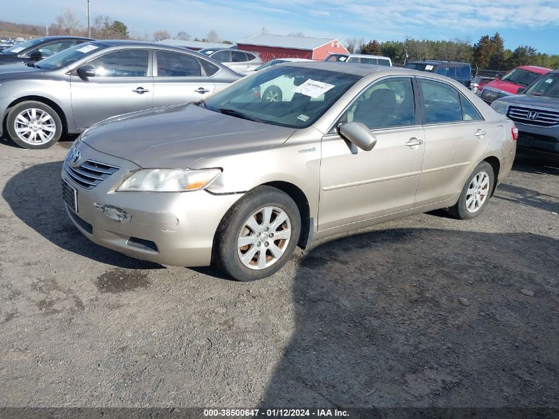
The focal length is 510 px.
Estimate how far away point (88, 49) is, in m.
7.730
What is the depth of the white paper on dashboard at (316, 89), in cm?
448.0
